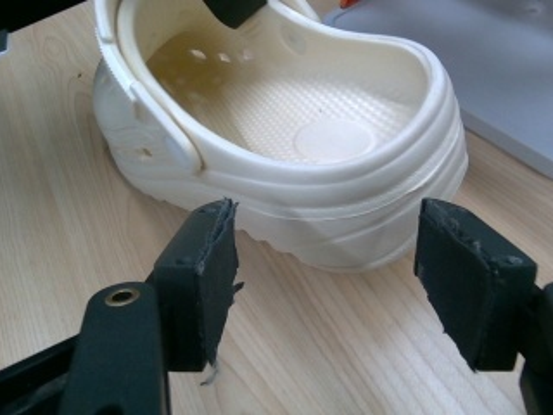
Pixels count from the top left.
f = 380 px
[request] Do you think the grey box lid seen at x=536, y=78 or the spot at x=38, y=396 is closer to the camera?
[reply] spot at x=38, y=396
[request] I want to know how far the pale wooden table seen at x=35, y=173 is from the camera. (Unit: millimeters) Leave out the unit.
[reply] 292
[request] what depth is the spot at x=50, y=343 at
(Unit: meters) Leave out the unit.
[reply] 0.210
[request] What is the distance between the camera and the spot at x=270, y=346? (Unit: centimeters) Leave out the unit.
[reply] 18.7
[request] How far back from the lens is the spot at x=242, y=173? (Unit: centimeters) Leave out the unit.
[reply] 14.9
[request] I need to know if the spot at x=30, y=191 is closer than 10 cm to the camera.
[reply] no
